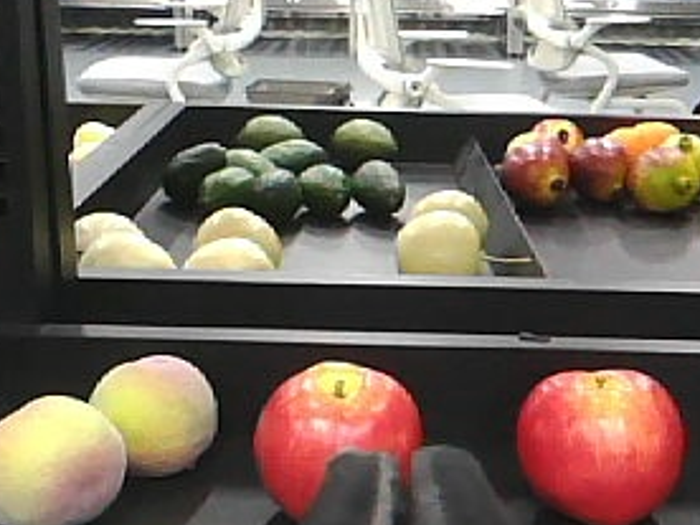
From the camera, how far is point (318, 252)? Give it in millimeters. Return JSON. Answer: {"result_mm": 1236}
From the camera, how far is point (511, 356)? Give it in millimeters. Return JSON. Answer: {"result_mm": 817}
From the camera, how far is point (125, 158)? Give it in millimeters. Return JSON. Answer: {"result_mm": 1328}
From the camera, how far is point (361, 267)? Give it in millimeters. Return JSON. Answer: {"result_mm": 1194}
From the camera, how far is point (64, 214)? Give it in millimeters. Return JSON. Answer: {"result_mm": 911}
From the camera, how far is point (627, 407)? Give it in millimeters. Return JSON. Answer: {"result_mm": 710}
